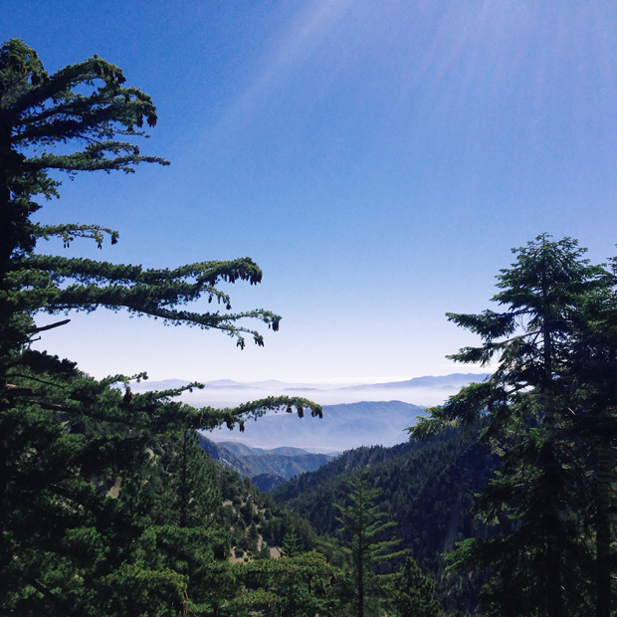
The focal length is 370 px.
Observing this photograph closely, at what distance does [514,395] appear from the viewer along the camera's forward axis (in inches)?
548

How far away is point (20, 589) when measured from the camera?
306 inches

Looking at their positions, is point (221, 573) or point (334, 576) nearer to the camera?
point (221, 573)

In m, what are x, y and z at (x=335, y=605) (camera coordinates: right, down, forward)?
(1.74, 18.83, 23.27)

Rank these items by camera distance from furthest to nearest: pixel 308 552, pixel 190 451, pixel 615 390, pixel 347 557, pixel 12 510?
pixel 347 557
pixel 190 451
pixel 308 552
pixel 615 390
pixel 12 510

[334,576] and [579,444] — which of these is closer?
[579,444]

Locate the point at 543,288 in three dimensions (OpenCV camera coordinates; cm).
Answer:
(847, -73, 1321)

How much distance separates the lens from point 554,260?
13.3 meters

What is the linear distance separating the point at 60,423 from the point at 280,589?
56.6 ft

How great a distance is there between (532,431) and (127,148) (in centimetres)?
1584

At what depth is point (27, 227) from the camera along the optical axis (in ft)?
27.9

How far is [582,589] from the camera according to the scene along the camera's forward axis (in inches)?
440

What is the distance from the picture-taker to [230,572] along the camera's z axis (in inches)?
512

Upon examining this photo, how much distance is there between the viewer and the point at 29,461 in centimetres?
768

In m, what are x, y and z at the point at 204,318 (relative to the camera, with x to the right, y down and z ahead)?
(-2.29, 0.23, 8.09)

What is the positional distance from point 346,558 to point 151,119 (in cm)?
3240

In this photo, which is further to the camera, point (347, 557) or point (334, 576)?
point (347, 557)

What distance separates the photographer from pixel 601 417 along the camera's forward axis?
451 inches

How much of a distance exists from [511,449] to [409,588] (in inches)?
1350

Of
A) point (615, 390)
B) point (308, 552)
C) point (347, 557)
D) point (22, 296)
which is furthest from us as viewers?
point (347, 557)

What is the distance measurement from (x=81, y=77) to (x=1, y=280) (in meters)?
4.59

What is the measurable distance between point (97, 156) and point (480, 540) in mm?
16929

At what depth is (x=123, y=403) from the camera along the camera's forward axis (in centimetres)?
799
